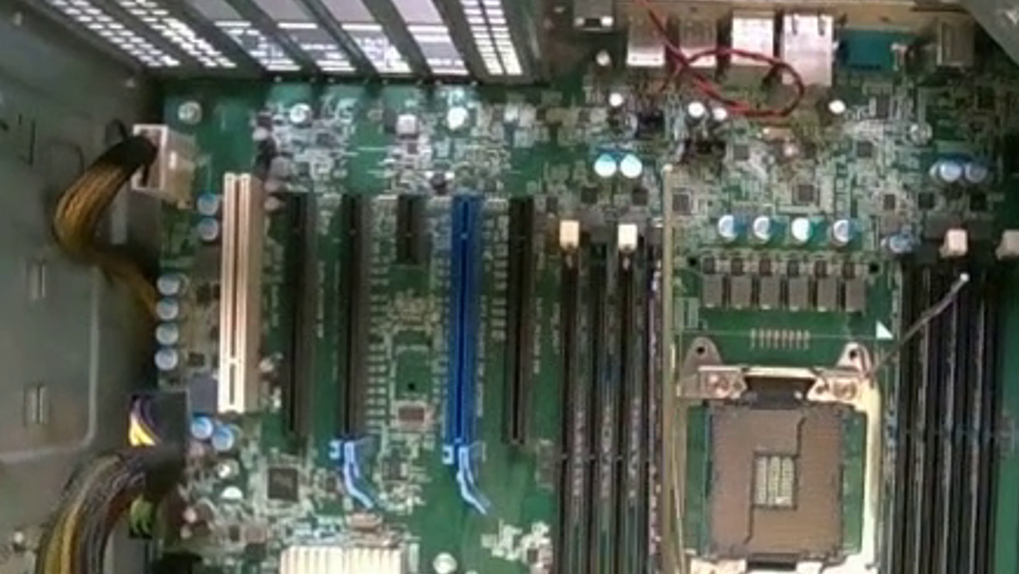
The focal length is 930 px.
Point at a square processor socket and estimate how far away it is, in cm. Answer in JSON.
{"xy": [776, 455], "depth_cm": 33.9}
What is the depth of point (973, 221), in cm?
33.4
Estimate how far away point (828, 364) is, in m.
0.340
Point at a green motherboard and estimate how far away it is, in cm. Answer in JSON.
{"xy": [530, 361], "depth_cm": 33.9}
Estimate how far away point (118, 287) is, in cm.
33.0
